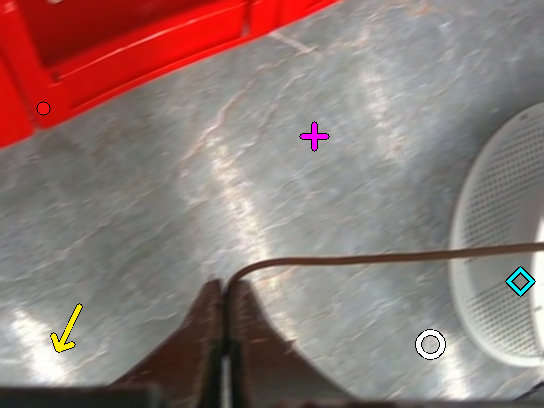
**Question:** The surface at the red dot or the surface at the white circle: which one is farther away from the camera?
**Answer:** The surface at the white circle.

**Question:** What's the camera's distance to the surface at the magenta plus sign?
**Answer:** 315 mm.

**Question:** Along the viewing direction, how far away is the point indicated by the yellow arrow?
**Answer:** 265 mm.

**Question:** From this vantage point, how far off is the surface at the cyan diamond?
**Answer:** 401 mm.

